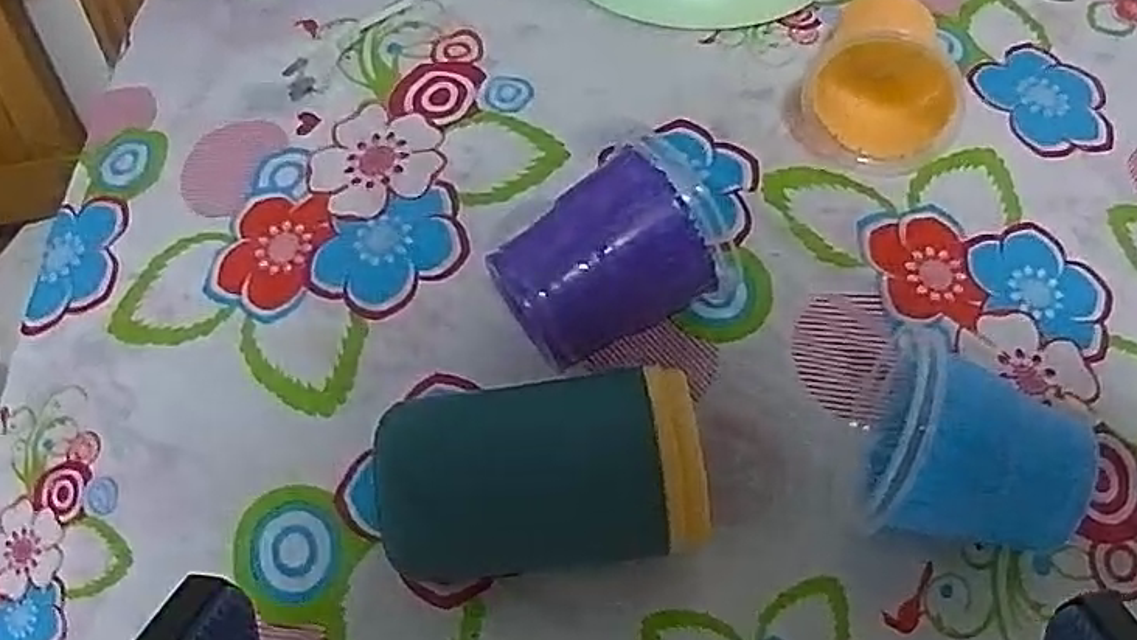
A person facing toward the camera: which side of the blue cup at x=977, y=460 is the purple cup at x=612, y=250 on for them, right or left?
A: left
B: right
B
Counting items across the picture from one side, which side, left or right, should you count from for the blue cup at x=977, y=460 to be counted after the purple cup at x=612, y=250?
A: left
B: right
A
Cutting away the image from the top down, is the orange cup at x=884, y=84 gone before the purple cup at x=612, y=250?
A: no
B: yes
B
To tow the orange cup at x=884, y=84 further from the centre of the photo, which side of it should the rope be tied to, left or right?
A: right
B: left
A
